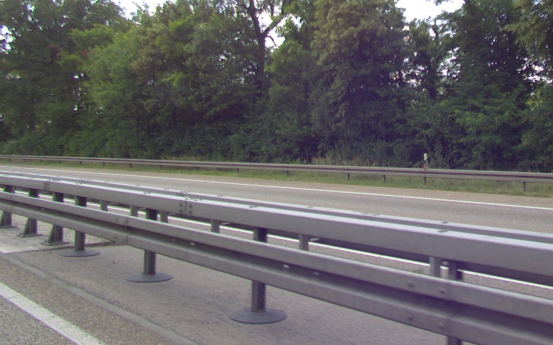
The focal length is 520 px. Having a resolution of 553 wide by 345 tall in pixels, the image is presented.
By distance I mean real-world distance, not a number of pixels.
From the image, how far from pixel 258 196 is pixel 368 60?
10.1 meters

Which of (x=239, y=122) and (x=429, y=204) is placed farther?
(x=239, y=122)

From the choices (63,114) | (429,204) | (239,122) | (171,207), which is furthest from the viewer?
(63,114)

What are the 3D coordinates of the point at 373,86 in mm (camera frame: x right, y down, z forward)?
(4594, -3925, 23953)

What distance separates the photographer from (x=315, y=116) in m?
26.4

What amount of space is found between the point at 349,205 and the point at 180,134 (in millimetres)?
24660

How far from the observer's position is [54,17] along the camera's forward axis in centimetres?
5178

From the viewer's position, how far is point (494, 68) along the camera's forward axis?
22460 mm

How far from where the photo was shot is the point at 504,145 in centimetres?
1992

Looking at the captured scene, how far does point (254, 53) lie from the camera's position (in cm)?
3512

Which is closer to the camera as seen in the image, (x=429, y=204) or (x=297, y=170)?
(x=429, y=204)

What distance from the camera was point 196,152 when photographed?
35.8 m

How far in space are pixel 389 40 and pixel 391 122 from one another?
12.6 feet

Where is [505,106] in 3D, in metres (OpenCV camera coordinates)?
(9.41, -2.60, 20.11)

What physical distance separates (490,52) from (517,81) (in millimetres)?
2095

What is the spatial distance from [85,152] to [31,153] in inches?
492

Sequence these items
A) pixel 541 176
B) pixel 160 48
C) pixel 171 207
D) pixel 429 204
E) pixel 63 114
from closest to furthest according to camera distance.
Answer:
pixel 171 207 < pixel 429 204 < pixel 541 176 < pixel 160 48 < pixel 63 114

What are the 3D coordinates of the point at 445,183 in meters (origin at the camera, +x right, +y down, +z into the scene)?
(6.63, 0.47, 19.70)

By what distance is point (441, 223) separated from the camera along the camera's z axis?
1158 centimetres

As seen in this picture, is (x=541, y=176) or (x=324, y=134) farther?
(x=324, y=134)

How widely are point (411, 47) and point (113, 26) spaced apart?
37123 millimetres

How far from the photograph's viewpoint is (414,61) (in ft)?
84.8

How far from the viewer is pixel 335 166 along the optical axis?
25.7 meters
